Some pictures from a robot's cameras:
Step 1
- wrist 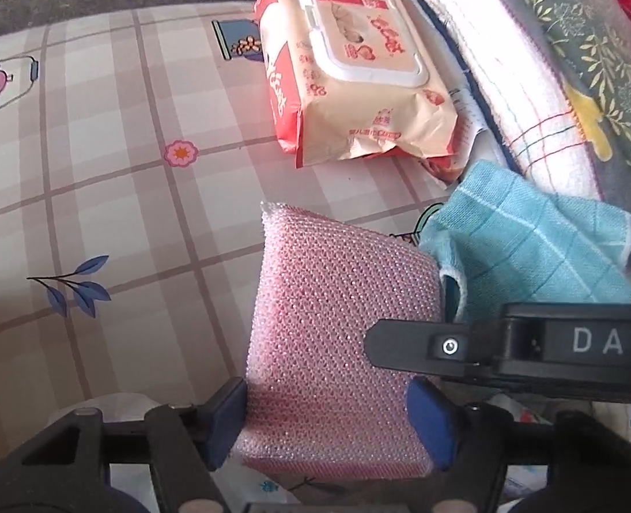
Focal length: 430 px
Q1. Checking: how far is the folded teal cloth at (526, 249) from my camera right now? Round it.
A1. 10 inches

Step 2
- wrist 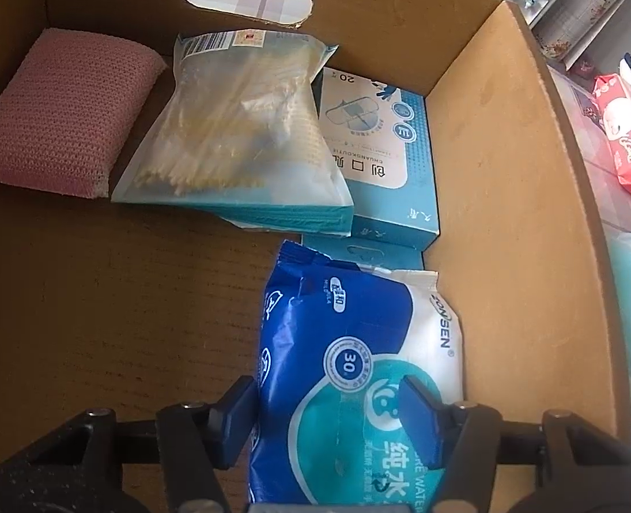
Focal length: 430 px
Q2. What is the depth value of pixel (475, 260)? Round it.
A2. 8 inches

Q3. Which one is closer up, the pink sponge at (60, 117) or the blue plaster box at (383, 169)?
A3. The pink sponge

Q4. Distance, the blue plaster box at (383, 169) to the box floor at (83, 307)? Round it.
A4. 7 inches

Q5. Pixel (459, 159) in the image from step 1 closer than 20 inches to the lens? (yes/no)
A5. Yes

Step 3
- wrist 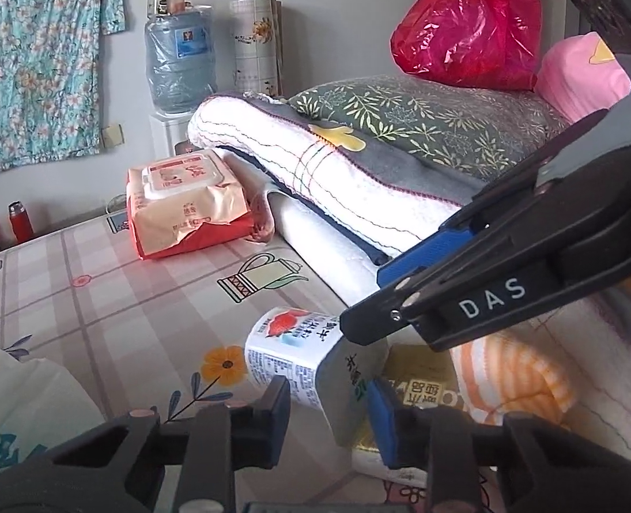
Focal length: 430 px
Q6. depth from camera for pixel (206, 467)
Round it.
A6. 3 inches

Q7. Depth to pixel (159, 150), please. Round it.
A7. 70 inches

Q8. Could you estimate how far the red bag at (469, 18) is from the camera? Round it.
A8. 22 inches

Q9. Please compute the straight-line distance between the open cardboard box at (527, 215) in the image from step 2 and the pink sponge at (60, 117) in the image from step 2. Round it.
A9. 8 inches

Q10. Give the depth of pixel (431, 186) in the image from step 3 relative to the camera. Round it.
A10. 13 inches

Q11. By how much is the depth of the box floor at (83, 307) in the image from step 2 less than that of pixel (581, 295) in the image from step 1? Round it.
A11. 2 inches

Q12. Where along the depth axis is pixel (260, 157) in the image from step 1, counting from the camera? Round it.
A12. 11 inches

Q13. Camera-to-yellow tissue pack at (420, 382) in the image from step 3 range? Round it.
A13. 9 inches

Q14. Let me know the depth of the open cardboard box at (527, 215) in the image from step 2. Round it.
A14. 7 inches

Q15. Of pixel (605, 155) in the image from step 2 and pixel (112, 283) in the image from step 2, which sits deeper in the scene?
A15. Pixel (605, 155) in the image from step 2

